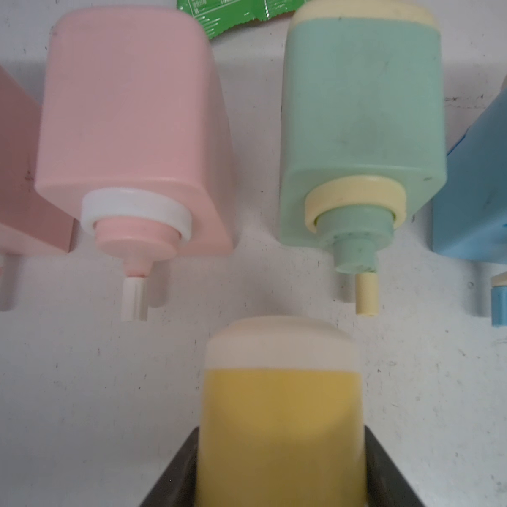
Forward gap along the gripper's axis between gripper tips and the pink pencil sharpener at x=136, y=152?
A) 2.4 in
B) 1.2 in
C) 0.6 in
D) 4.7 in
B

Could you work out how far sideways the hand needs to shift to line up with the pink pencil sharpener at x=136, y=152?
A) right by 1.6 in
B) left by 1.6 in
B

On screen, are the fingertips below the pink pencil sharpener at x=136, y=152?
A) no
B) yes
B

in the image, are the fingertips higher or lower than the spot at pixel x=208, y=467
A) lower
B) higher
B

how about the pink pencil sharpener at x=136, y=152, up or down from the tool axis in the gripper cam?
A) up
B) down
A

